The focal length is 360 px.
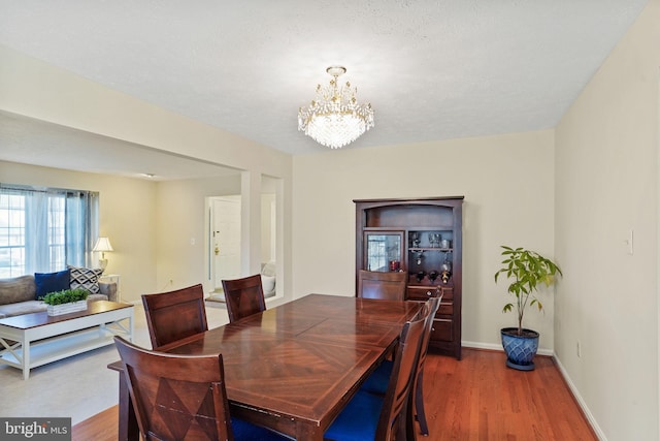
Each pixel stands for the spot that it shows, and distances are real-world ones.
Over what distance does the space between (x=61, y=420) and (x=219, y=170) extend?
4094 mm

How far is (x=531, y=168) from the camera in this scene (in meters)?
3.93

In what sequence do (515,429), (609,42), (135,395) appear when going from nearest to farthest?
(135,395) < (609,42) < (515,429)

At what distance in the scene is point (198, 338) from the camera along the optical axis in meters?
2.00

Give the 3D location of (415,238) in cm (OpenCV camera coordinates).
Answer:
(101, 21, 432)

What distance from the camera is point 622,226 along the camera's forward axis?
2.01 m

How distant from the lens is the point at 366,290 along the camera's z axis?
3.30 metres

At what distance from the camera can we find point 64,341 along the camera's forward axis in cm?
414

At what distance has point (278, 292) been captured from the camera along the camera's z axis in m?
4.98

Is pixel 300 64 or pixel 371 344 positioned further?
pixel 300 64

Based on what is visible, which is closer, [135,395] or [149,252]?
[135,395]

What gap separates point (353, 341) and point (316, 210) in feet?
10.5

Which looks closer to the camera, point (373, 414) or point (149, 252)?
point (373, 414)

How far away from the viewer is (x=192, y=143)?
11.2 ft

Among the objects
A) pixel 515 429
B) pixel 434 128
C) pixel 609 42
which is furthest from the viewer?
pixel 434 128

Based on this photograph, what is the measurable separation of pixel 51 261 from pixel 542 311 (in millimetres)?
6842

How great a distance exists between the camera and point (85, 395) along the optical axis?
3031mm

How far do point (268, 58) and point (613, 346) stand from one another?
8.73 feet

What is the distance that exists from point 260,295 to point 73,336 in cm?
285

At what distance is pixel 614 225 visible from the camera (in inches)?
83.8

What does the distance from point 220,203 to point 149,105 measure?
402 cm

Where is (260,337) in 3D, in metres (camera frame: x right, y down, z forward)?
(-0.38, 0.64, 2.01)

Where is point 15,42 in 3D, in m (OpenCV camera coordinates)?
(-1.76, -0.99, 2.04)
